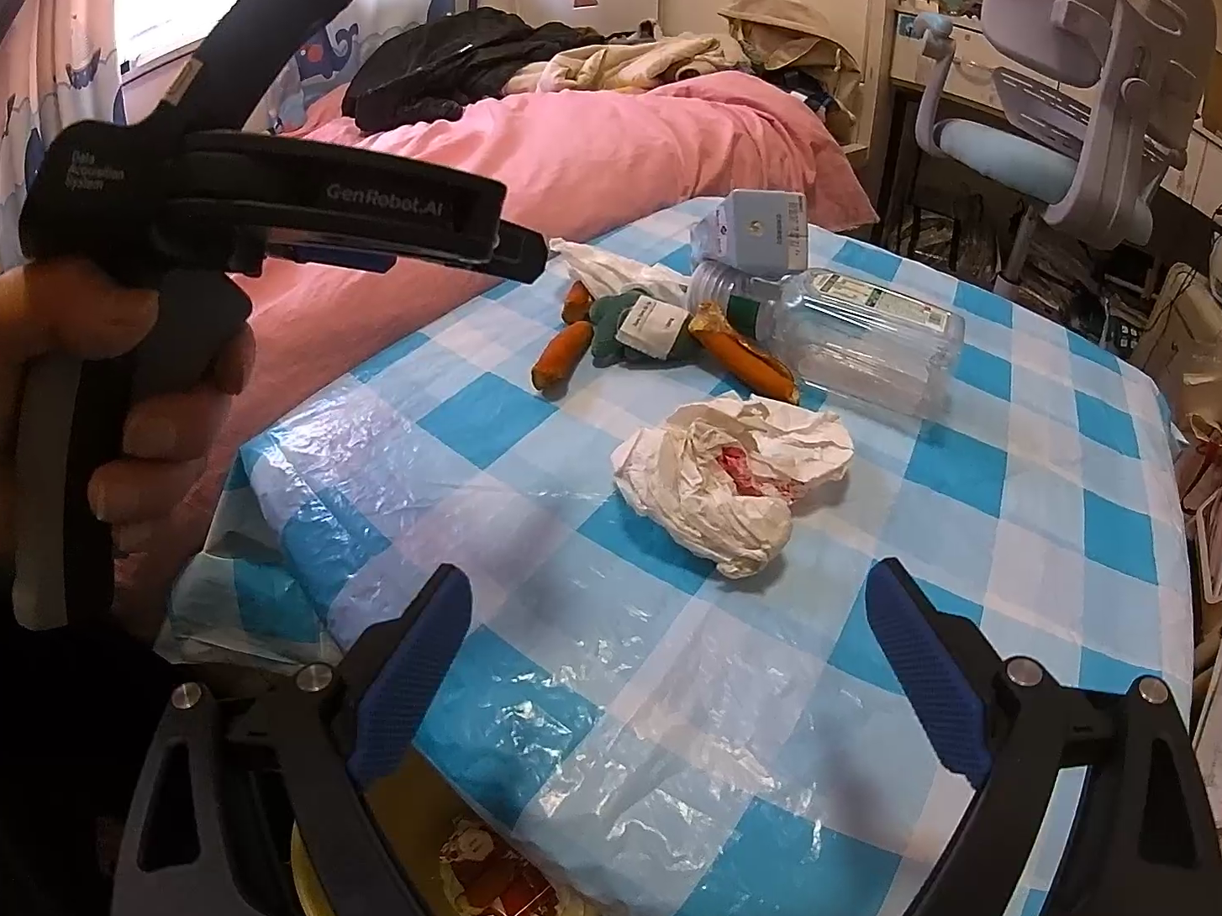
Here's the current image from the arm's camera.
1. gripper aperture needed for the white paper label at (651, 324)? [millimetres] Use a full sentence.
Edge to edge, the white paper label at (651, 324) spans 31 mm.
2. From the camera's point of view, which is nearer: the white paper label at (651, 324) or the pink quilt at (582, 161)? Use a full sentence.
Of the white paper label at (651, 324) and the pink quilt at (582, 161), nearest the camera position is the white paper label.
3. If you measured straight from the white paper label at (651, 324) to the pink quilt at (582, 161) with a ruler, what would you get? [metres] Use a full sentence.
The actual distance between the white paper label at (651, 324) and the pink quilt at (582, 161) is close to 0.273 m.
